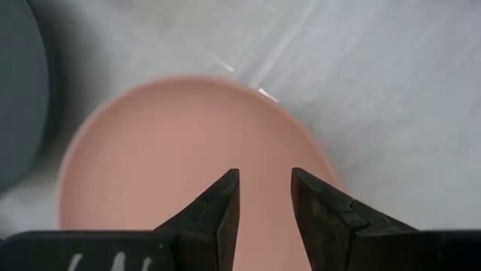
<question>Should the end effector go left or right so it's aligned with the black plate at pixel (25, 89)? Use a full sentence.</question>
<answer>To center on the black plate at pixel (25, 89), the arm must translate left.</answer>
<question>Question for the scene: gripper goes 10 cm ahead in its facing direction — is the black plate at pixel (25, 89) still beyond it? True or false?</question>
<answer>False</answer>
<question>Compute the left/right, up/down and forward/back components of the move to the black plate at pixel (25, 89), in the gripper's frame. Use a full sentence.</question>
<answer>Move the gripper 16.7 cm to the left, 2.9 cm up and 7.8 cm forward.</answer>
